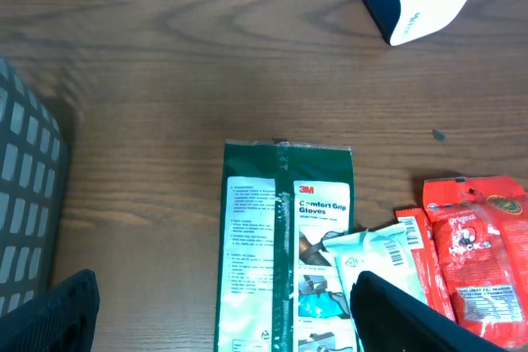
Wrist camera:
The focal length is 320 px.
(1) Would the green packet at (x=288, y=191) survive a crop that discards everything to the left of the gripper?
Solution: yes
(2) If a push sent the green packet at (x=288, y=191) sliding away from the orange pack at (x=477, y=208), which direction would it head from the camera's viewpoint, left or right?
Solution: left
